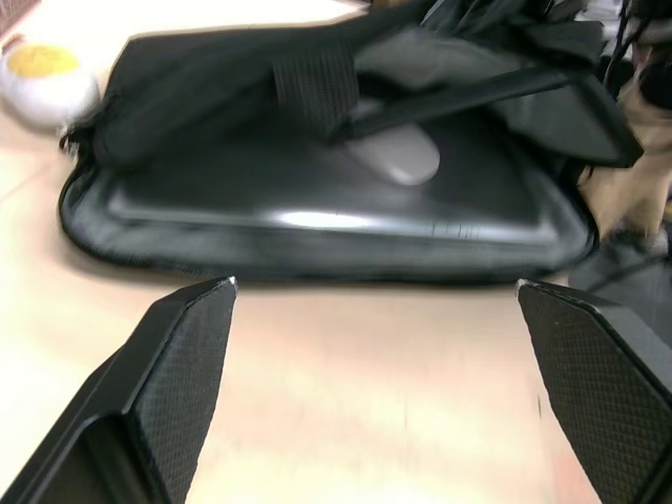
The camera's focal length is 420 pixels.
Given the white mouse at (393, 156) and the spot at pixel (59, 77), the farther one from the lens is the spot at pixel (59, 77).
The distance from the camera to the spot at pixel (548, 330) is 88mm.
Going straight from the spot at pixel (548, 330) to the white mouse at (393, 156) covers 208mm.
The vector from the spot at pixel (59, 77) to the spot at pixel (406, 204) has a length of 303mm.
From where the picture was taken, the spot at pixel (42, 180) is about 288mm away.
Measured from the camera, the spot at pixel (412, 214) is 263mm away.
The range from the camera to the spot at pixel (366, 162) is 278mm.
